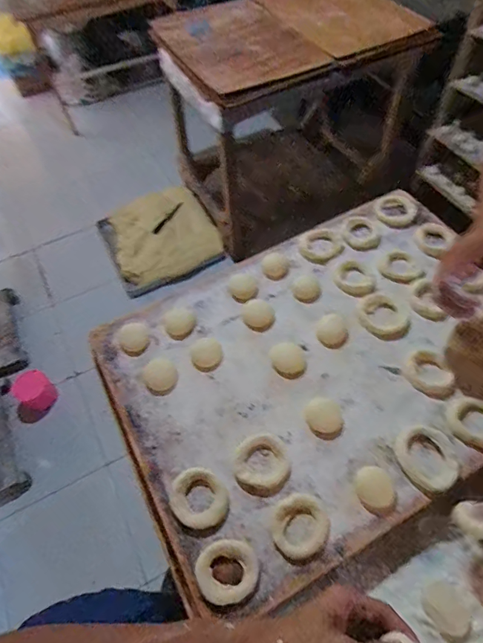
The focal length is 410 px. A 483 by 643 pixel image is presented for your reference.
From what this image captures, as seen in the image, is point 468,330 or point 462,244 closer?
point 462,244

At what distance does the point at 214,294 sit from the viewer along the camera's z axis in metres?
0.646

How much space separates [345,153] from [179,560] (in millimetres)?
1820

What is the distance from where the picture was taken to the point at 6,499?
1.438 m

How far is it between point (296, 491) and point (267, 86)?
4.946 feet

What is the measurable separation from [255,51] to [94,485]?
1820mm

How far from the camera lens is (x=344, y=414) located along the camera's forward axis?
0.529m

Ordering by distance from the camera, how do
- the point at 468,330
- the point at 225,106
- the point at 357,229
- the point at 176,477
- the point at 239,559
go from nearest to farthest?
the point at 239,559, the point at 176,477, the point at 468,330, the point at 357,229, the point at 225,106

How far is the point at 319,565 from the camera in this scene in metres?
0.445

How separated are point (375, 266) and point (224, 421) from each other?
1.116 feet

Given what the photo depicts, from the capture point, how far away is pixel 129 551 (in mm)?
1424

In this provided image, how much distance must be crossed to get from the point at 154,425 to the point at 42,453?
119.8 cm

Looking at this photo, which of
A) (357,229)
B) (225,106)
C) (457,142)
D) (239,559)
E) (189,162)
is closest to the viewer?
(239,559)

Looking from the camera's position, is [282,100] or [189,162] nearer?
[282,100]

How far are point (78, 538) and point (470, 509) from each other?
4.586 feet

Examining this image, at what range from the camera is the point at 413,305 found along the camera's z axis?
23.76 inches

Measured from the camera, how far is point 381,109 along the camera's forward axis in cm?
173.6

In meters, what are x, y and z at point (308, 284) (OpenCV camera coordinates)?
(0.105, -0.057, 0.638)

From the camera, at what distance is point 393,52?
5.098ft

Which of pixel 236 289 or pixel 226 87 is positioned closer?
pixel 236 289

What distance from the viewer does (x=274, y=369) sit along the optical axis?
1.864 feet

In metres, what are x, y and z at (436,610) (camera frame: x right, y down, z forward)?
(0.211, 0.312, 0.443)

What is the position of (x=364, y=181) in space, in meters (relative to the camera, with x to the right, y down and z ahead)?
(0.589, -0.671, 1.961)
